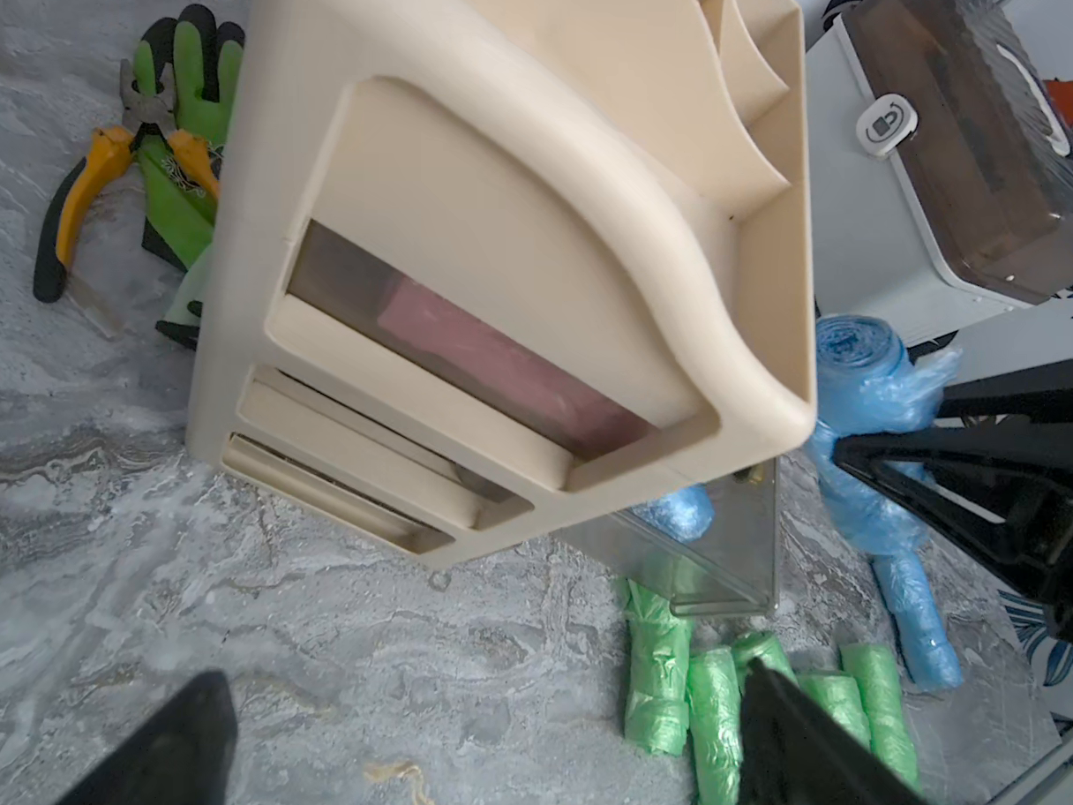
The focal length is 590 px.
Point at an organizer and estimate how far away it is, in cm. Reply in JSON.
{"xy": [508, 331], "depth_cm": 16.1}
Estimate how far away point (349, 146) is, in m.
0.126
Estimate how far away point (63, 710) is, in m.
0.253
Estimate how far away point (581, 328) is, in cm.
15.4
